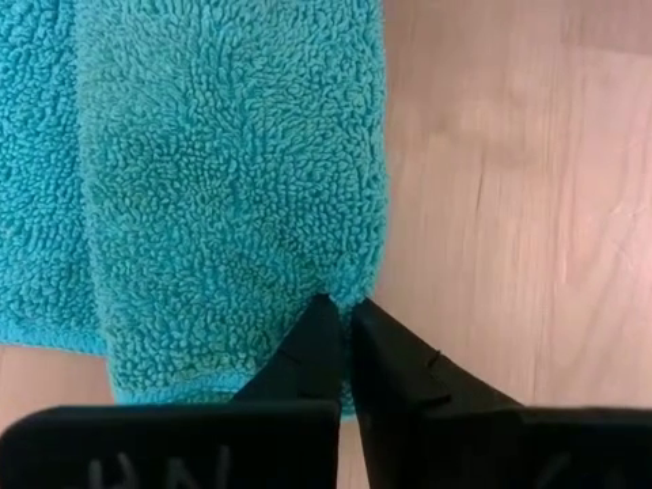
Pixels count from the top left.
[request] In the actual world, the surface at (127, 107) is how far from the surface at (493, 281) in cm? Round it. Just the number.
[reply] 11
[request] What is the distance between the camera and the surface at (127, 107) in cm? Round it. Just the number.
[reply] 11
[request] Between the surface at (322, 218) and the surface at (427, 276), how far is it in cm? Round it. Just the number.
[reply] 3
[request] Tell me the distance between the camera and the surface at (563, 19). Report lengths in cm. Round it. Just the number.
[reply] 13
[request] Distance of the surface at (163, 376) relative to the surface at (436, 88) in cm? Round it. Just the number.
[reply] 11
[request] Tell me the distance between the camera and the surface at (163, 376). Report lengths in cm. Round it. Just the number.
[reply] 11
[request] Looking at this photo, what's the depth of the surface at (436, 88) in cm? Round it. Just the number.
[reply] 13
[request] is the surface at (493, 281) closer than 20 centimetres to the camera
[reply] yes
